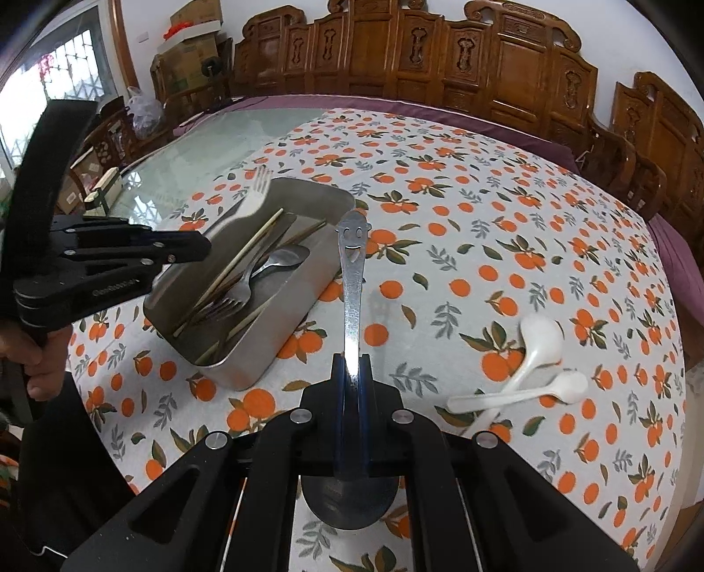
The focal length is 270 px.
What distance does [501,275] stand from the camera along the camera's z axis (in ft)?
0.822

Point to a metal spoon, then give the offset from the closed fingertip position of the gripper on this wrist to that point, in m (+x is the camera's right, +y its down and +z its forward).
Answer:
(352, 269), offset (0.000, -0.051, 0.011)

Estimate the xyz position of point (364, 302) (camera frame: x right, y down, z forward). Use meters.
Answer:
(0.013, 0.005, 0.243)

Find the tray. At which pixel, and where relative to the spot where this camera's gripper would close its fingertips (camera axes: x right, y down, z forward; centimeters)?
(247, 370), offset (-7.7, 1.7, 5.5)

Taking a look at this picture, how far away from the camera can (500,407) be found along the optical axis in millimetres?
177

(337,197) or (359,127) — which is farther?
(359,127)

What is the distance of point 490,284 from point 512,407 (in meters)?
0.122

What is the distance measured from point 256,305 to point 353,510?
200 mm

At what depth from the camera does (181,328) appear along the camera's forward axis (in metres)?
0.233

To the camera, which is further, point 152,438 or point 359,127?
point 359,127

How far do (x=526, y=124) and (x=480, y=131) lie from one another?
0.288m

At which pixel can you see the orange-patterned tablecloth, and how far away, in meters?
[484, 220], 0.301 meters

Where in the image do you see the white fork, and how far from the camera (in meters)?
(255, 196), 0.212 meters

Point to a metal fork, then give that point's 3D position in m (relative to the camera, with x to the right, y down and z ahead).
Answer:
(229, 302), at (-0.116, 0.005, 0.243)

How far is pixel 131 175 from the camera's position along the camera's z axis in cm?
54.3

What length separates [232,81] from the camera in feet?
4.330

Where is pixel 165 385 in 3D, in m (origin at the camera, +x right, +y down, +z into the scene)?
(-0.172, 0.083, 0.201)

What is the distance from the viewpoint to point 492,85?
0.758 meters

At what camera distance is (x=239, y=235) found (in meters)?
0.279

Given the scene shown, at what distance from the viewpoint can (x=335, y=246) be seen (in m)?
0.237

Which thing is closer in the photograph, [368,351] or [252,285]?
[368,351]

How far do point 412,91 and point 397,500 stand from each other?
1371 mm
